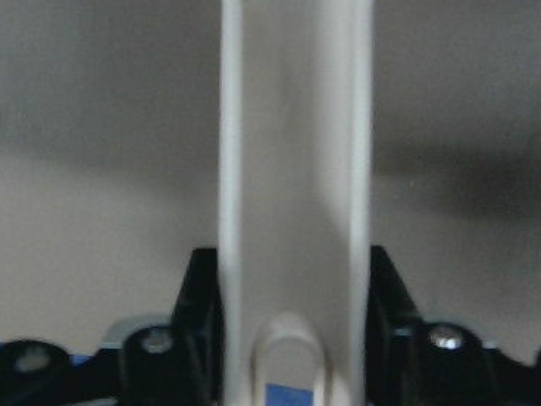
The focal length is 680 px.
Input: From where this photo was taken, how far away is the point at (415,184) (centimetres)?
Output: 21.4 cm.
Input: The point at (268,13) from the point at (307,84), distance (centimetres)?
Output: 1.9 cm.
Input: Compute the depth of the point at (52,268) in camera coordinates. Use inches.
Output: 8.7 in.
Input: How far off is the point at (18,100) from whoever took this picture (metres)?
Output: 0.208 m.
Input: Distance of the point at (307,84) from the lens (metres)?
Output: 0.157 m.
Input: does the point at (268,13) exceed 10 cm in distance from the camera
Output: Yes.
